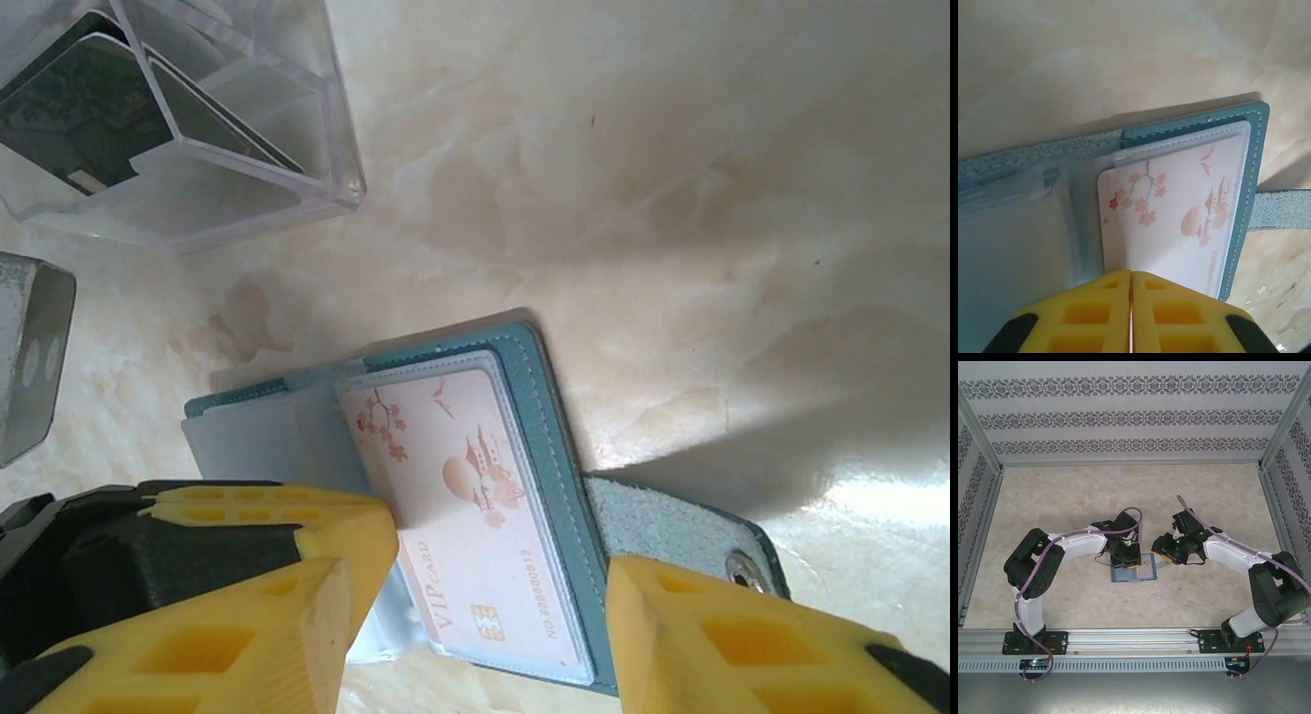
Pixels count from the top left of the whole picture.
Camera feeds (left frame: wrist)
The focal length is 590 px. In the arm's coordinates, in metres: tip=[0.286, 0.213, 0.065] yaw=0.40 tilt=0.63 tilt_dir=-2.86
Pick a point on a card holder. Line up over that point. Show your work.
Card holder: pixel (546, 408)
Going straight down, the gripper lands at: (617, 444)
Gap right in the image ≈ -0.017 m
Gap up in the image ≈ 0.007 m
Image right, in the arm's axes = (cos(yaw), sin(yaw)) = (cos(0.40), sin(0.40)) = (0.921, 0.389)
Image up, in the arm's axes = (-sin(yaw), cos(yaw)) = (-0.389, 0.921)
Move = gap right * image right + gap up * image up = -0.017 * (0.921, 0.389) + 0.007 * (-0.389, 0.921) = (-0.018, 0.000) m
New position = tip + move = (0.286, 0.213) + (-0.018, 0.000) = (0.268, 0.213) m
Length of the move = sqrt((-0.018)^2 + 0.000^2) = 0.018 m
Lined up to begin with (within 0.02 m)? 0.018 < 0.02, so yes
